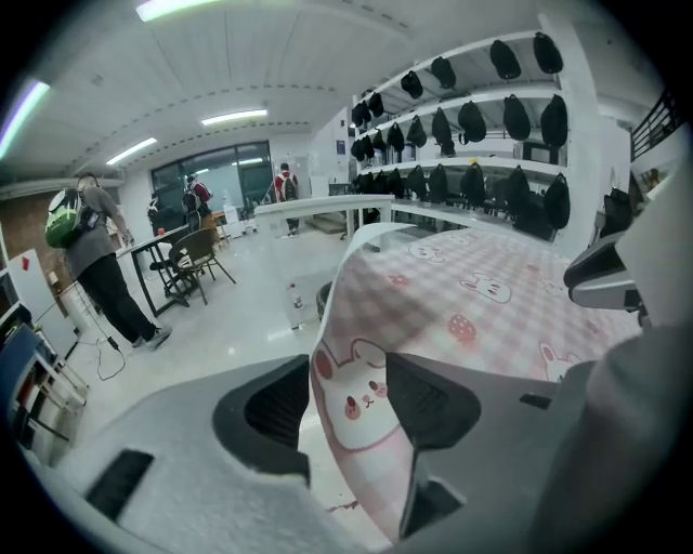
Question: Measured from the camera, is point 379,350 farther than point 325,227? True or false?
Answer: False.

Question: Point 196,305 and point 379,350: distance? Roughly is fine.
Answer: Roughly 192cm.

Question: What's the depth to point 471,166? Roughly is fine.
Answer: Roughly 74cm.

